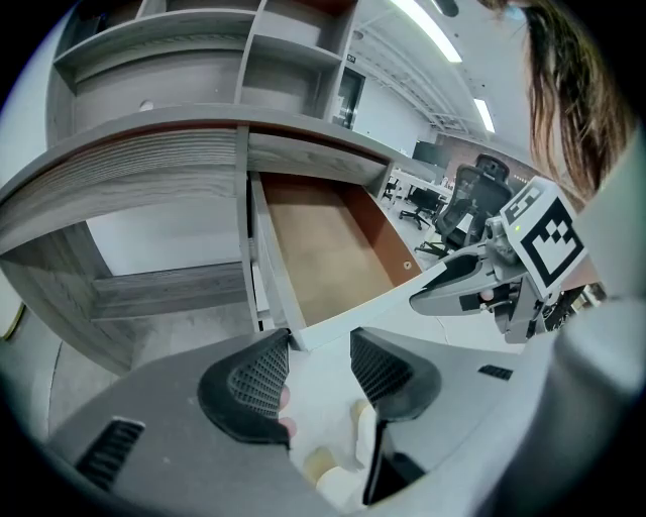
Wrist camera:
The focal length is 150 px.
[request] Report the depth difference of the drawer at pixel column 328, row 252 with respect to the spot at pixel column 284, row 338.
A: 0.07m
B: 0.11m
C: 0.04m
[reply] B
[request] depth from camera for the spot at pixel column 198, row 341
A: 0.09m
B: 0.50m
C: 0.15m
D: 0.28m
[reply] B
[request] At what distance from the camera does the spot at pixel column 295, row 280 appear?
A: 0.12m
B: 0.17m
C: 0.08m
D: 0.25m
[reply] B
